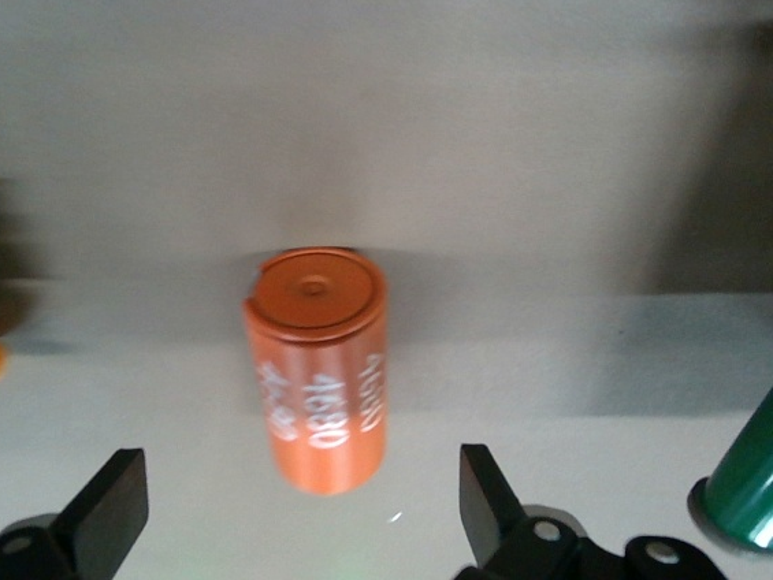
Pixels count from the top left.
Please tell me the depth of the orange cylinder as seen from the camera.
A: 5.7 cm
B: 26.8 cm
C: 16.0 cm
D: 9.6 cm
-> C
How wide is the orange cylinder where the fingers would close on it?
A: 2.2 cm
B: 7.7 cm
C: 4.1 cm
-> C
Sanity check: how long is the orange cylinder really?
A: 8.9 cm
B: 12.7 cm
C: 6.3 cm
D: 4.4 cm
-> A
